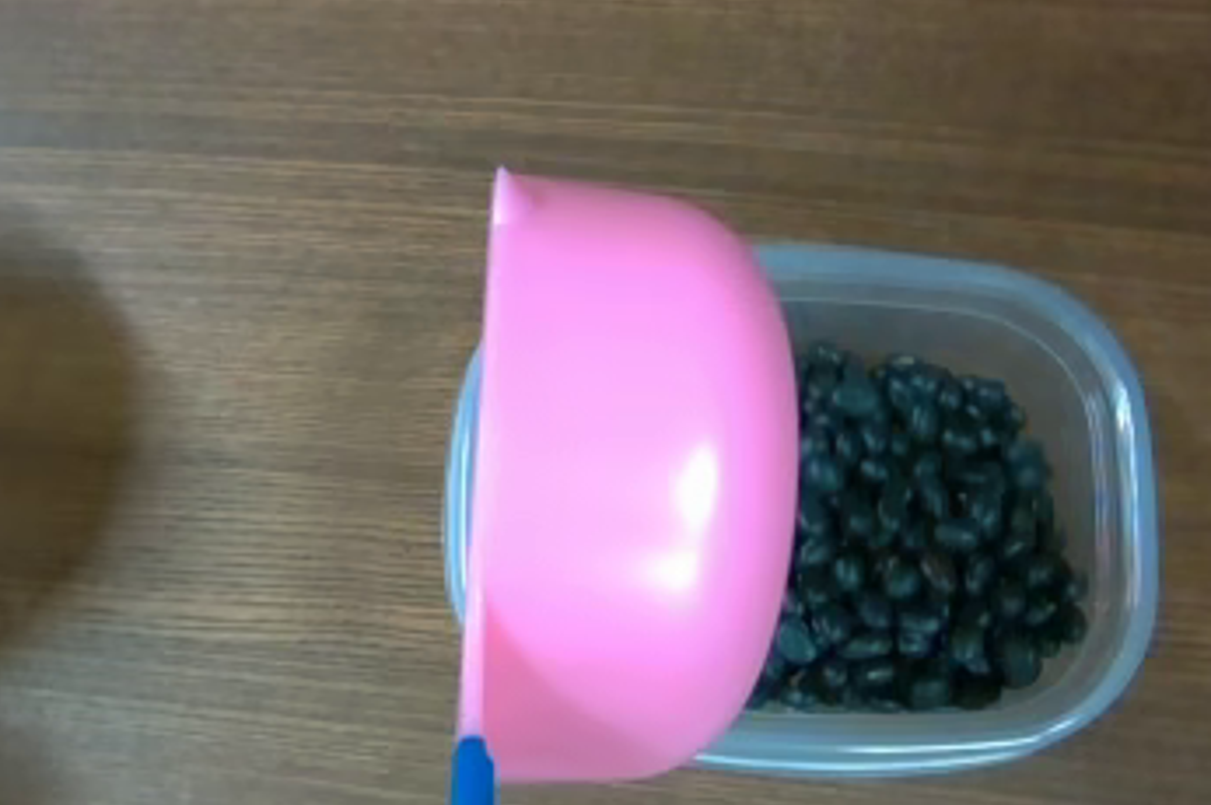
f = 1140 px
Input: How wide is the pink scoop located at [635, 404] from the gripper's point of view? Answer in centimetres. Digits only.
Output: 3.1
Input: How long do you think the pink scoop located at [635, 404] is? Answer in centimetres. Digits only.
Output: 5.9
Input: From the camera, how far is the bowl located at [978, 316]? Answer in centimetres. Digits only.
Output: 27.5
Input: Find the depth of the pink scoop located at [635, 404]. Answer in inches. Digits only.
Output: 4.2
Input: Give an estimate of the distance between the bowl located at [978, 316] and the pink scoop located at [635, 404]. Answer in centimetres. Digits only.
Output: 20.2
